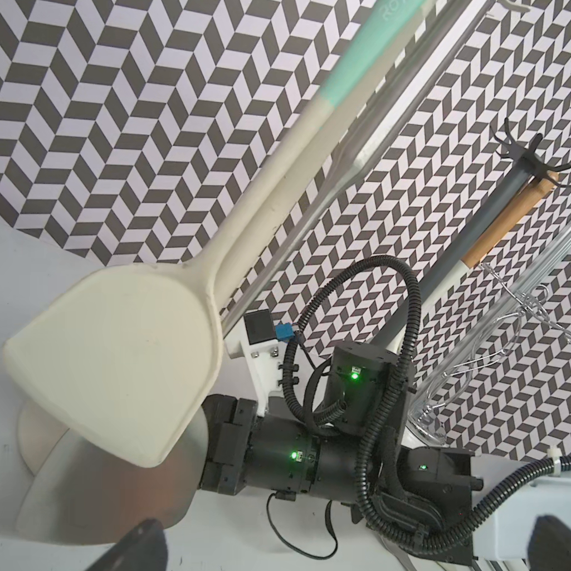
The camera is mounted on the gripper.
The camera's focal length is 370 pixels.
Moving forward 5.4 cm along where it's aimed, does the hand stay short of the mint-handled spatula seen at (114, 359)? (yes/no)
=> Yes
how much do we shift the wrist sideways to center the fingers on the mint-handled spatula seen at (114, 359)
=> Left by 0.116 m
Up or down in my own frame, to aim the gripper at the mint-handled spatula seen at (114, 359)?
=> Down
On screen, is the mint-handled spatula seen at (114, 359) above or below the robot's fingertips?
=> Above
